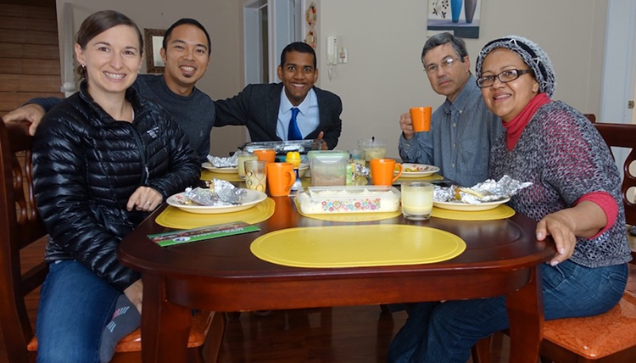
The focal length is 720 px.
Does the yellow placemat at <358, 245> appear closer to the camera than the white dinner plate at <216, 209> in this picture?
yes
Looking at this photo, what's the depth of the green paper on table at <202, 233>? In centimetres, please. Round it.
Along the camera's viewing axis, the green paper on table at <202, 233> is 151 centimetres out.
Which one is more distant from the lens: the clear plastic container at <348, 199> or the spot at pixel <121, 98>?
When the clear plastic container at <348, 199> and the spot at pixel <121, 98> are compared by camera distance, the farther is the spot at pixel <121, 98>.
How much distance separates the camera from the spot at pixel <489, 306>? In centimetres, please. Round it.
In this image, the depth of the spot at pixel <489, 306> is roughly 167 centimetres.
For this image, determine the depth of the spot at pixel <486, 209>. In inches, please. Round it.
The spot at pixel <486, 209> appears at a camera distance of 67 inches.
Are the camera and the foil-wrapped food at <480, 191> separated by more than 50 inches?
yes
